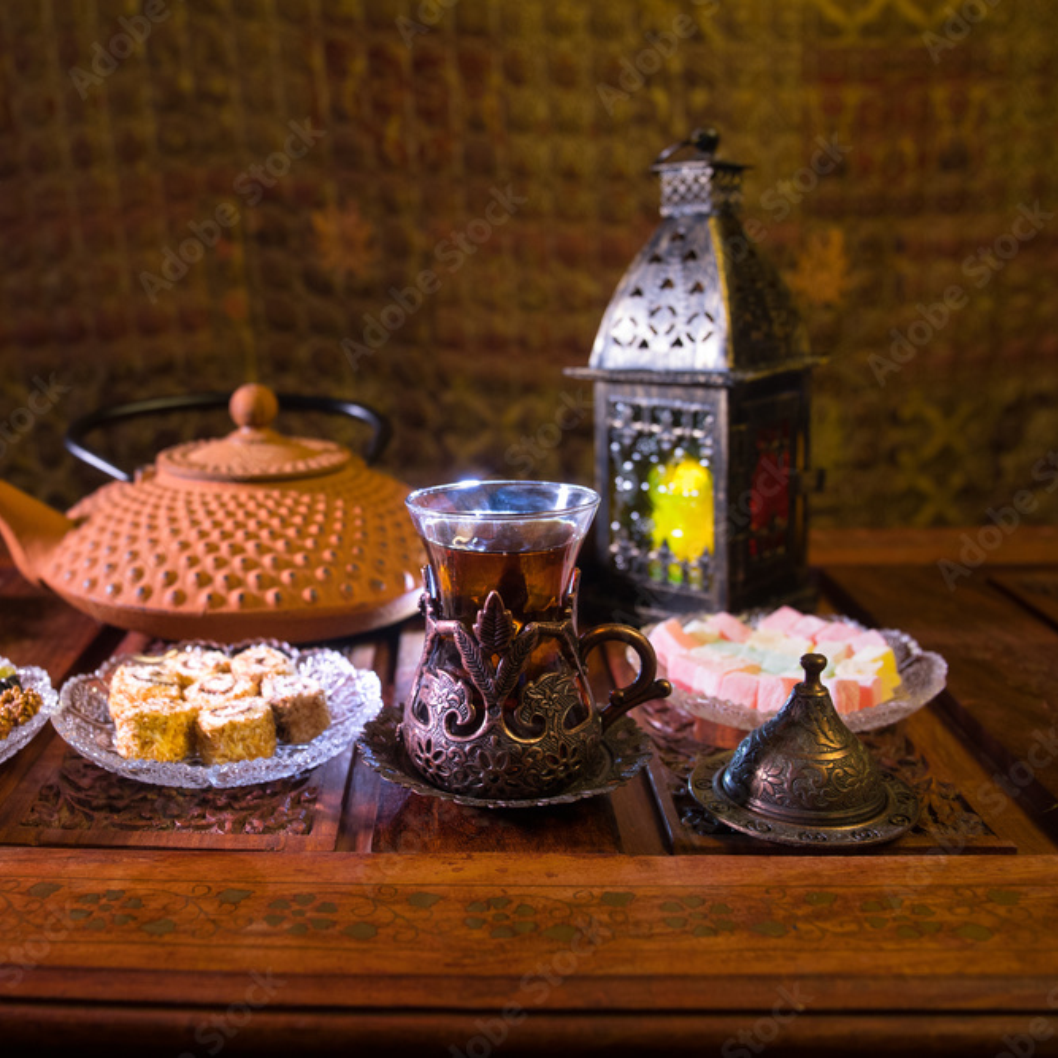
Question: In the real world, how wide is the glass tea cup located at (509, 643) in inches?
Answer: 3.1 inches

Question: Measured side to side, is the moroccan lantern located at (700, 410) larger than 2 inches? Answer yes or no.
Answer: yes

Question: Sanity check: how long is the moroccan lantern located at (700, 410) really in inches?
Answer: 8.6 inches

